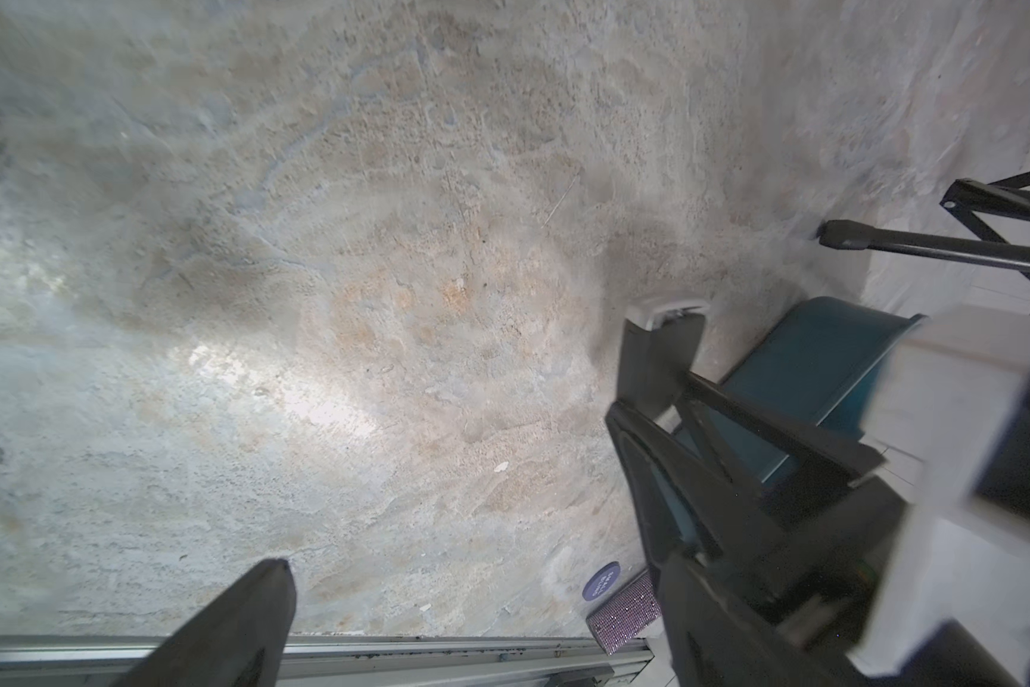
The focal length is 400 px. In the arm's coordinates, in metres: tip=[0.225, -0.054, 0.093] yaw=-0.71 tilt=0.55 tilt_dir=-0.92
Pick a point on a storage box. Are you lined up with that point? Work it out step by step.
Storage box: pixel (815, 368)
Spot straight below the gripper: (369, 378)
Gap right in the picture: about 0.292 m
Gap up in the picture: about -0.071 m, after correcting for the viewing angle (in raw pixels, the point is above the landing spot)
Picture right, in the arm's axes = (cos(yaw), sin(yaw)) = (cos(-0.71), sin(-0.71)) = (0.758, -0.652)
Picture up, in the arm's axes = (-sin(yaw), cos(yaw)) = (0.652, 0.758)
Move = gap right * picture right + gap up * picture up = 0.292 * (0.758, -0.652) + (-0.071) * (0.652, 0.758) = (0.175, -0.244) m
New position = tip + move = (0.225, -0.054) + (0.175, -0.244) = (0.400, -0.298) m
Length of the move = sqrt(0.175^2 + (-0.244)^2) = 0.300 m
Lined up (within 0.02 m)? 0.300 >= 0.02, so no
